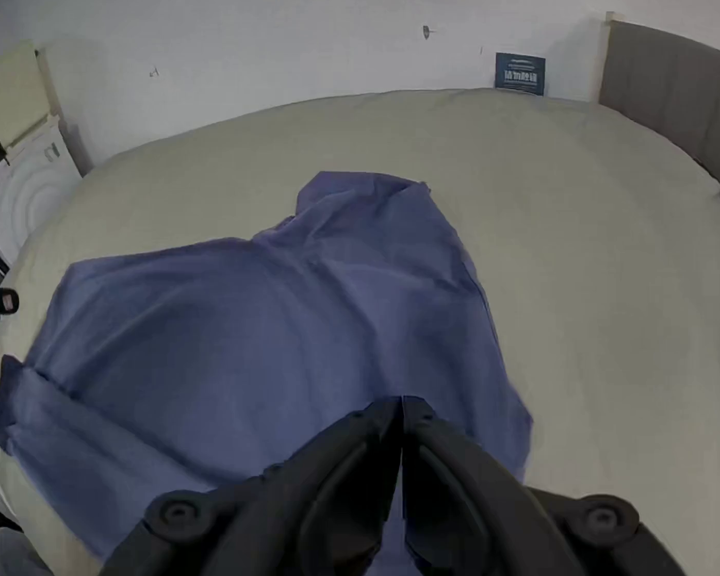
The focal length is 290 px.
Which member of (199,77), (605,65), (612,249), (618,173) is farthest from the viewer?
(199,77)

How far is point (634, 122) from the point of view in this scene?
1.369ft

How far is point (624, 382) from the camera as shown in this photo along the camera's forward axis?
150 mm

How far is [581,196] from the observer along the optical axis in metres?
0.283

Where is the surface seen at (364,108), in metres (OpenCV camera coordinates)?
(0.001, -0.426, 0.612)

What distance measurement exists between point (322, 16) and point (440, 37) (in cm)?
35.5

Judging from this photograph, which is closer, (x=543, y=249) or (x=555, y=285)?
(x=555, y=285)

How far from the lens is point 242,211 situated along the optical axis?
35.9cm

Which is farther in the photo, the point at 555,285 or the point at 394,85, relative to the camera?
the point at 394,85

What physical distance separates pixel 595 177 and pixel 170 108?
1280 mm

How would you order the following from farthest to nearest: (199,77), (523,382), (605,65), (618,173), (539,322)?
(199,77)
(605,65)
(618,173)
(539,322)
(523,382)

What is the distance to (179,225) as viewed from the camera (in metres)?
0.368

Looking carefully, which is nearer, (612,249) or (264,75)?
(612,249)

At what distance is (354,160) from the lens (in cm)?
40.7

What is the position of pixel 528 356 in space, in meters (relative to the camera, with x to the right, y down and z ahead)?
(0.120, 0.051, 0.185)

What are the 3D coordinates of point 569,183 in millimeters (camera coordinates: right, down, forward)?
(275, -137, 303)

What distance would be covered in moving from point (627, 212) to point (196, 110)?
1.225m

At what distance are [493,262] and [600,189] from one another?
0.230 metres

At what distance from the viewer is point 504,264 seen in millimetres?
241

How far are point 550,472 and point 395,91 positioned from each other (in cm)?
86.8

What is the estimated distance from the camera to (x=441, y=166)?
362 millimetres

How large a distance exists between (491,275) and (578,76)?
0.971 metres

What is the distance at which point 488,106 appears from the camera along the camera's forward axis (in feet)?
1.772
